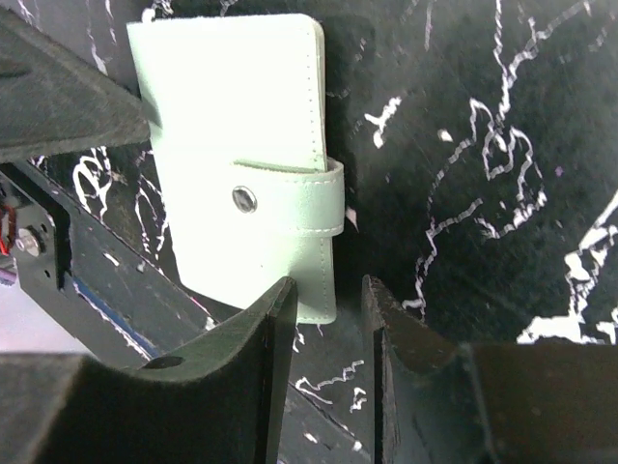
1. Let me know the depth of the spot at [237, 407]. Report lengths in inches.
3.0 in
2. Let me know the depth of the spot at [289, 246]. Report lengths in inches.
5.9 in
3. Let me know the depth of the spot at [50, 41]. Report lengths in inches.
5.1 in
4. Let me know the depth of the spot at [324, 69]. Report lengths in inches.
5.1 in
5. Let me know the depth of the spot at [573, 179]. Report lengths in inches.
4.0 in
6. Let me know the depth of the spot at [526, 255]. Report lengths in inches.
4.5 in
